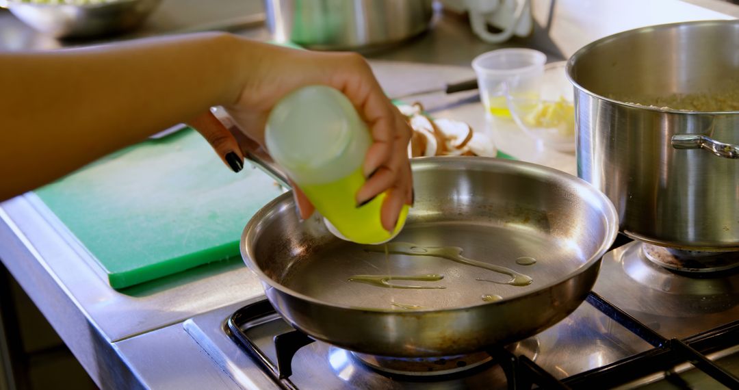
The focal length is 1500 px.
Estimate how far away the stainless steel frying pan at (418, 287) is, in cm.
136.6
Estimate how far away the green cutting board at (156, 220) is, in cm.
160.7
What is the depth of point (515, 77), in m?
1.727
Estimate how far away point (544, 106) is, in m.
1.635
